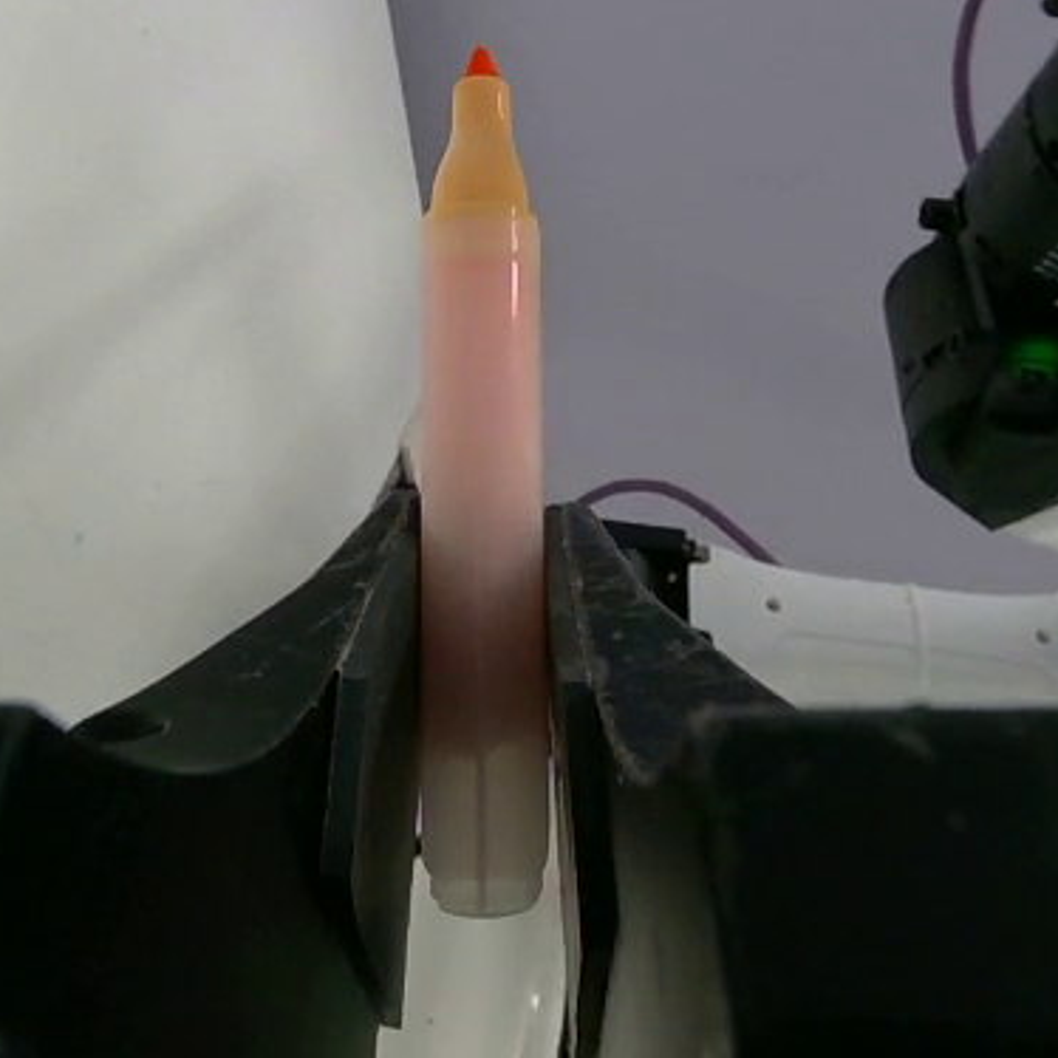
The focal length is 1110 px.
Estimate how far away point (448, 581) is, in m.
0.111
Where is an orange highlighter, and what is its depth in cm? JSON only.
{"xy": [482, 239], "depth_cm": 13.1}
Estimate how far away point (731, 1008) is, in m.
0.030
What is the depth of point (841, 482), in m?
0.777
